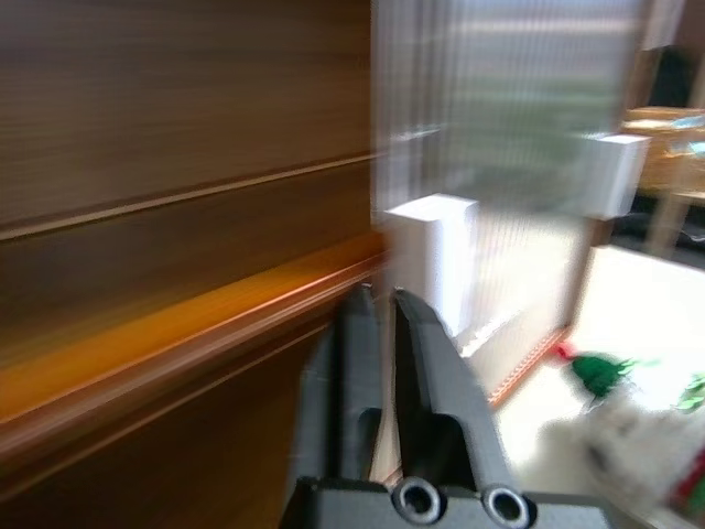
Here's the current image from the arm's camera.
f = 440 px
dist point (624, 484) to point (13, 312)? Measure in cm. 30.4 cm
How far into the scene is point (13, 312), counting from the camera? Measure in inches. 3.8 in
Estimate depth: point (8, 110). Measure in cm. 8.6 cm
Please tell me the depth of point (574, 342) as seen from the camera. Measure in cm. 39.0 cm
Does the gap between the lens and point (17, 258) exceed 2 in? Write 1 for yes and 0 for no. 1
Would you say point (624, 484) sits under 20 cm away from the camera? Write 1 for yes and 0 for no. 0
